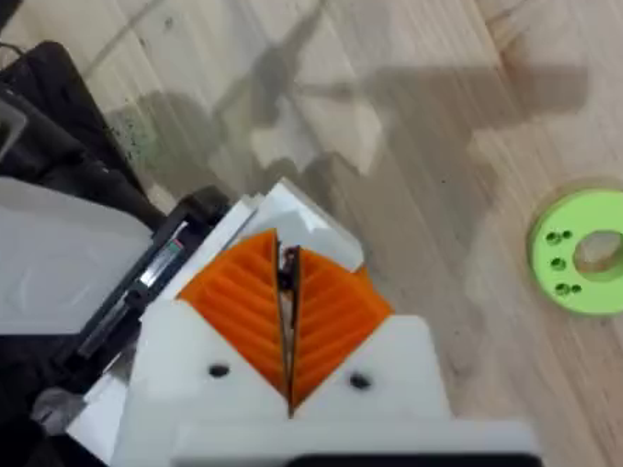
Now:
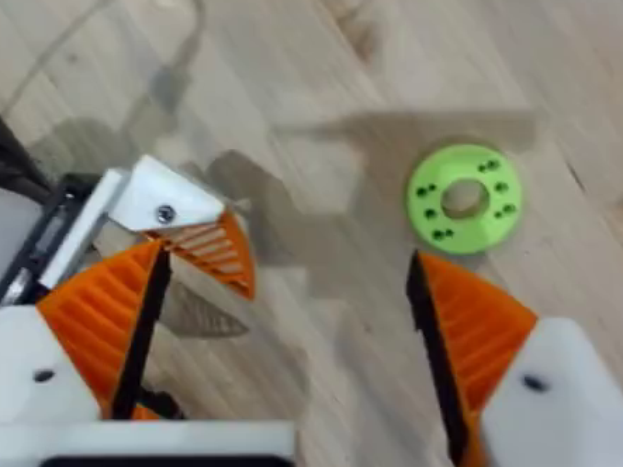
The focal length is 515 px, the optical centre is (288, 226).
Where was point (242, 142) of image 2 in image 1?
[348, 145]
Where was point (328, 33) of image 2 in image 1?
[473, 33]
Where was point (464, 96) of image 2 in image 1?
out of view
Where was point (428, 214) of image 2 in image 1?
[554, 263]
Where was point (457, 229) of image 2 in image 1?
[586, 286]
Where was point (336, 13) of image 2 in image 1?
[486, 12]
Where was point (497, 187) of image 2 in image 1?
out of view
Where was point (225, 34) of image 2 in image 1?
[350, 18]
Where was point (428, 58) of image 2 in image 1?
[589, 80]
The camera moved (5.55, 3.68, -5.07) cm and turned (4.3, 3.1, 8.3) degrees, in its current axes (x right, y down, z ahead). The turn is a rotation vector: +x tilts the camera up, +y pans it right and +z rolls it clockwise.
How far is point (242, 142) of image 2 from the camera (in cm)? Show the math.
Match in image 1: (348, 145)
Lens distortion: small
Corrected for the turn = (348, 145) rotated by (-4.3, -3.1, -8.3) degrees = (310, 179)
Shift in x = 310 - 242 = 68 px
Pixels from centre = 310 - 288 = 22 px
Depth = (focal length * move right - pixels from centre * move ahead) / shift = (515 * 5.55 - 22 * (-5.07)) / 68 = (2858.25 - (-111.54)) / 68 = 2969.79 / 68 = 43.7 cm
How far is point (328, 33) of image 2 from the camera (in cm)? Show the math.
Match in image 1: (473, 33)
Lens distortion: small
Corrected for the turn = (473, 33) rotated by (-4.3, -3.1, -8.3) degrees = (412, 57)
Shift in x = 412 - 328 = 84 px
Pixels from centre = 412 - 288 = 124 px
Depth = (focal length * move right - pixels from centre * move ahead) / shift = (515 * 5.55 - 124 * (-5.07)) / 84 = (2858.25 - (-628.68)) / 84 = 3486.93 / 84 = 41.5 cm
